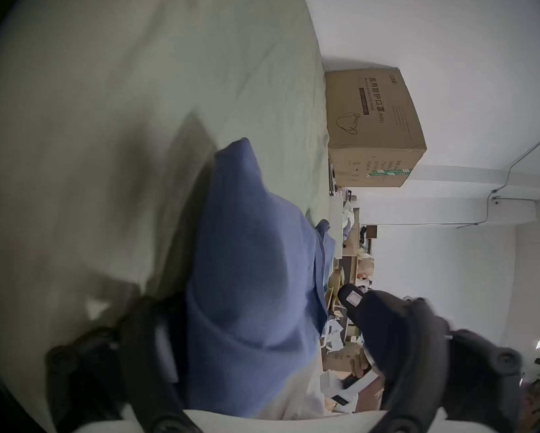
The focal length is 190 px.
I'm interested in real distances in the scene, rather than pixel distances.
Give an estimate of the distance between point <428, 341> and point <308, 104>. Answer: It's about 42.6 centimeters.
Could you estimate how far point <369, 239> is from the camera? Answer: 285.3 centimeters from the camera.
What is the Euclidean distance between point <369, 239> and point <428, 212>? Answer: Straight line: 114.7 centimeters.
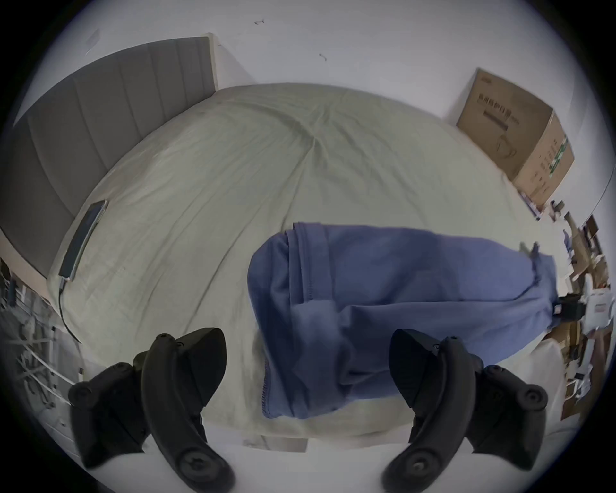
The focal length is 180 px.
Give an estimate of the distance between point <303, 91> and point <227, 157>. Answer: It's about 58.3 centimeters.
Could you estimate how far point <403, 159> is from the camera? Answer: 29.1 centimeters from the camera.
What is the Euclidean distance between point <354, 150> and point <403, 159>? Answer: Straight line: 10.1 centimeters.
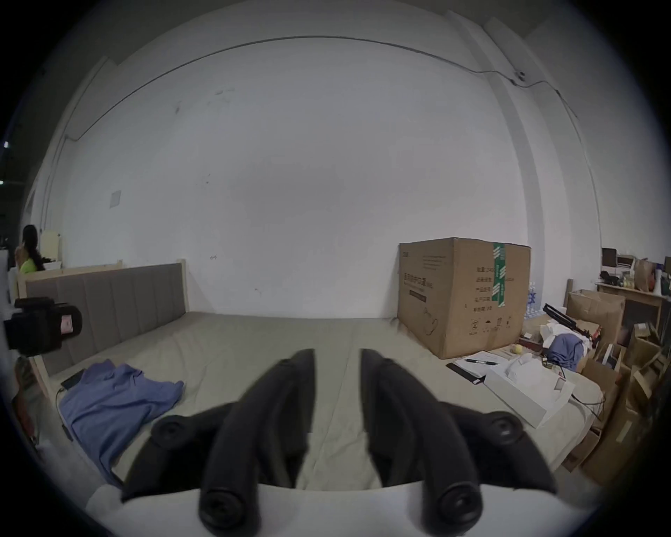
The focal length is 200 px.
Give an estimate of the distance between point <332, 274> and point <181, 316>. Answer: It's about 107.5 centimeters.
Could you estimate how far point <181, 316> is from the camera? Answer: 106.1 centimeters from the camera.
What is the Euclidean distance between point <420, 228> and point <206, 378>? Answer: Straight line: 140.4 centimeters.
